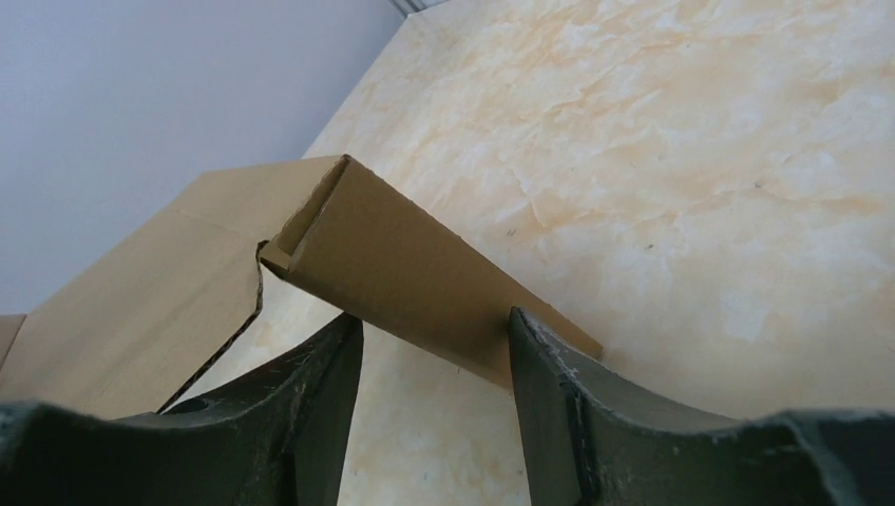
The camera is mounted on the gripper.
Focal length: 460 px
- What's the straight-line gap from fingertip to the plain brown corrugated-cardboard paper box at (119, 342)?
- About 0.093 meters.
